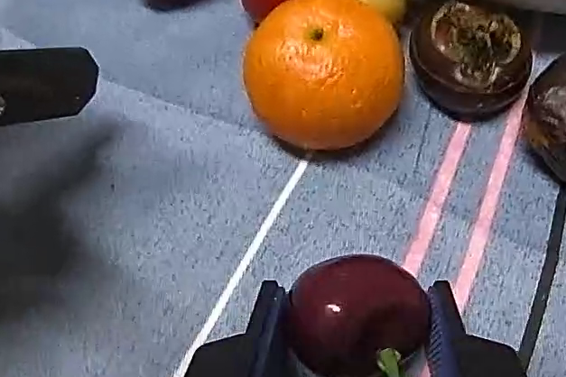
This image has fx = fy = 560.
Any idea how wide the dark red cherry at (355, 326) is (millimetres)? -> 30 millimetres or so.
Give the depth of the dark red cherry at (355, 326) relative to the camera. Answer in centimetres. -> Around 10.6 centimetres.
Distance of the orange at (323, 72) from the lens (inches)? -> About 5.3 inches from the camera.
